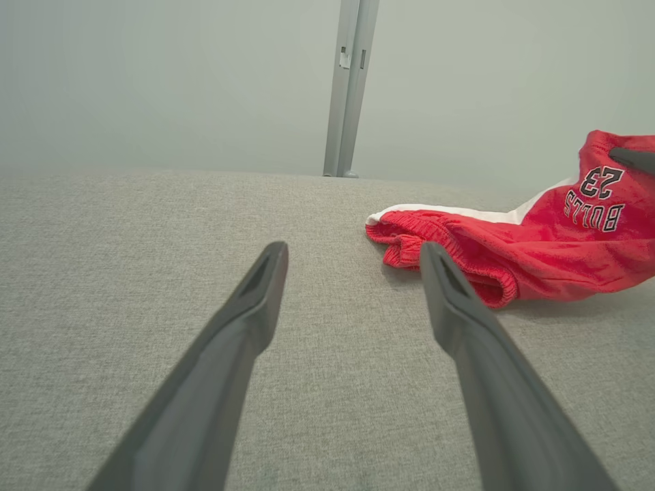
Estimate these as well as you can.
Which object, the surface at <395, 467> or the surface at <141, 355>, has more distance to the camera?
surface at <141, 355>

For the surface at <456, 247> and the surface at <230, 393>, which is farther from the camera?
surface at <456, 247>

So is the surface at <177, 26> further from the camera than 130 centimeters, would you say? (yes/no)
No

How far is the surface at <399, 320> from where the picture was taken in centimetres? Leave out the unit.
24.4

Between the surface at <177, 26> and the surface at <283, 348>, how far is it in centimetres? Leave out the unit.
61.6

Looking at this photo, what's the depth of the surface at <283, 348> in centimetres? Leave out the unit.
21.7

I'd like to know the distance between the surface at <395, 467> and the surface at <399, 320>. Give it in centimetres. Leave out the unit.
9.5

Estimate the real-world distance between the surface at <456, 247> and the surface at <141, 355>. Give it in centimetres. Leave out the unit.
23.5

